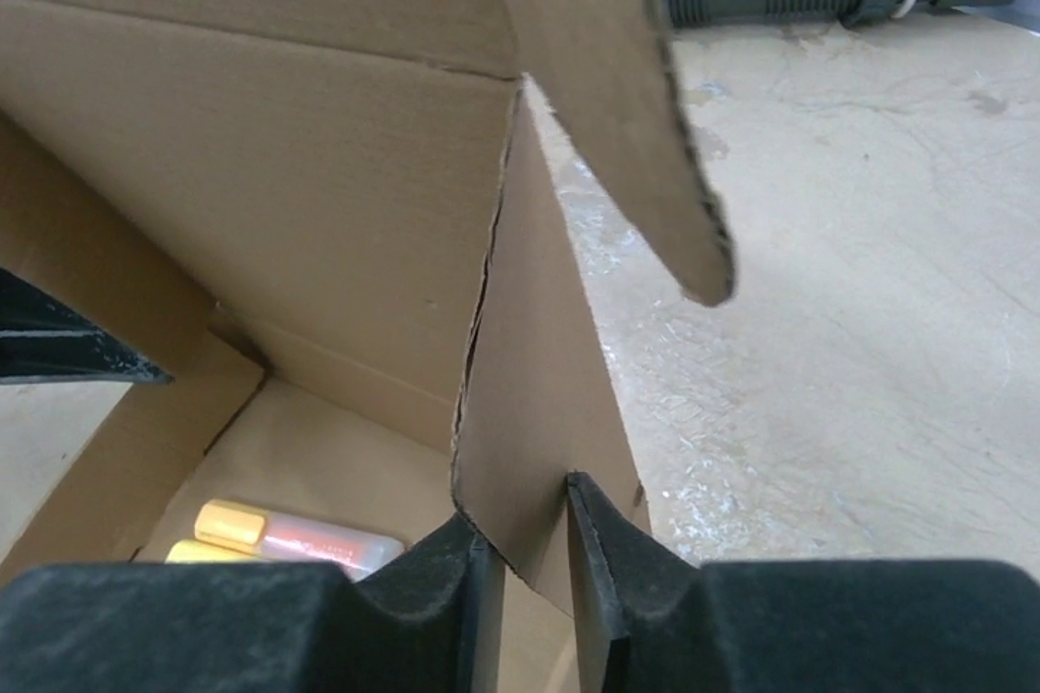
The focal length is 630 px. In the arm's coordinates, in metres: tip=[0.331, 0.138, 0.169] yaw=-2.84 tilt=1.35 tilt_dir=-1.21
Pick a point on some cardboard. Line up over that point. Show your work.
Cardboard: pixel (302, 181)
Going straight down, the gripper lands at: (621, 584)
Gap right in the image ≈ -0.047 m
Gap up in the image ≈ 0.059 m
Image right, in the arm's axes = (cos(yaw), sin(yaw)) = (cos(-2.84), sin(-2.84)) = (-0.955, -0.297)
Image up, in the arm's axes = (-sin(yaw), cos(yaw)) = (0.297, -0.955)
Move = gap right × image right + gap up × image up = -0.047 × (-0.955, -0.297) + 0.059 × (0.297, -0.955) = (0.062, -0.042) m
Goal = tip + move = (0.331, 0.138) + (0.062, -0.042) = (0.393, 0.096) m
Length of the move = √(0.062² + (-0.042)²) = 0.075 m
Lined up to begin with (within 0.02 m)? 0.075 ≥ 0.02, so no
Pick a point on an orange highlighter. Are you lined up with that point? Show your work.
Orange highlighter: pixel (260, 533)
Going straight down, the gripper lands at: (621, 584)
Gap right in the image ≈ -0.179 m
Gap up in the image ≈ 0.028 m
Image right, in the arm's axes = (cos(yaw), sin(yaw)) = (cos(-2.84), sin(-2.84)) = (-0.955, -0.297)
Image up, in the arm's axes = (-sin(yaw), cos(yaw)) = (0.297, -0.955)
Move = gap right × image right + gap up × image up = -0.179 × (-0.955, -0.297) + 0.028 × (0.297, -0.955) = (0.179, 0.026) m
Goal = tip + move = (0.331, 0.138) + (0.179, 0.026) = (0.510, 0.164) m
Length of the move = √(0.179² + 0.026²) = 0.181 m
Lined up (within 0.02 m)? 0.181 ≥ 0.02, so no
